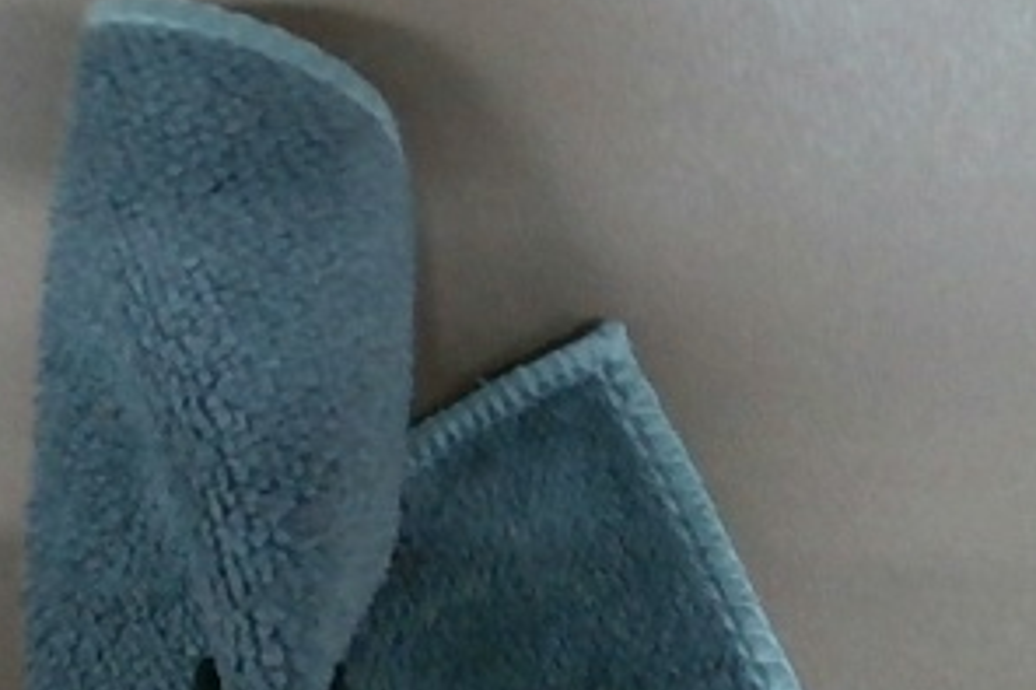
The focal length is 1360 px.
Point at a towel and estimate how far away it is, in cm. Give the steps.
Location: (512, 565)
Edges: (36, 433), (733, 552)
Size in pixels = sqrt((733 - 36)**2 + (552 - 433)**2) = 707 px
Actual size ~ 9.5 cm
Distance = focal length * actual size / size in pixels = 1360 * 9.5 / 707 = 18.3 cm
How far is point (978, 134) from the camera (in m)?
0.182
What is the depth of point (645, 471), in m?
0.185
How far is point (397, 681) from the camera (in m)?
0.180
